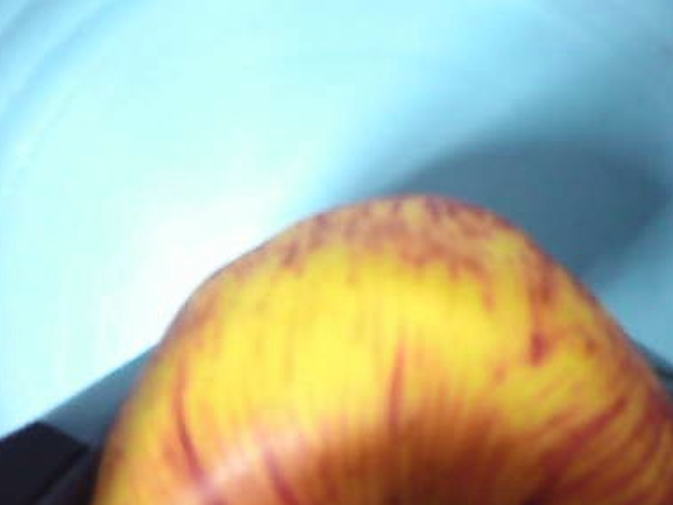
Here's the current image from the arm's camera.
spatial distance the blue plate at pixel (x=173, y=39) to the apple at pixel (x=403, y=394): 9.7 centimeters
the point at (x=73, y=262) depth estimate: 15.7 centimeters
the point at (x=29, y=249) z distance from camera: 15.8 centimeters
